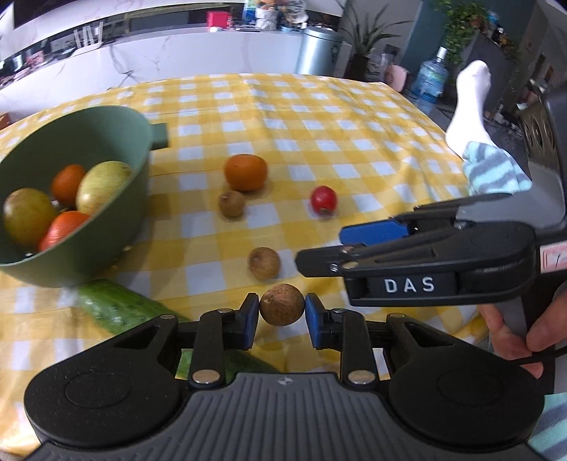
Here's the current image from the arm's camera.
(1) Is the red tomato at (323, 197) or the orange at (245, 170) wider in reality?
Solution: the orange
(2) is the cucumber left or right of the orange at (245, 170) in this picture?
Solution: left
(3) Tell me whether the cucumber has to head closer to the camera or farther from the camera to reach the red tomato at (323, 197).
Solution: farther
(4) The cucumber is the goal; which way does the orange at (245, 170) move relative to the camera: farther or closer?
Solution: closer
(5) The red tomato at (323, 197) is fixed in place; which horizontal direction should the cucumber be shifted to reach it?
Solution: right
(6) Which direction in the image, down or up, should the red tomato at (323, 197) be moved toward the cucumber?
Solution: down
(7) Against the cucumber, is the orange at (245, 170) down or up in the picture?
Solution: up
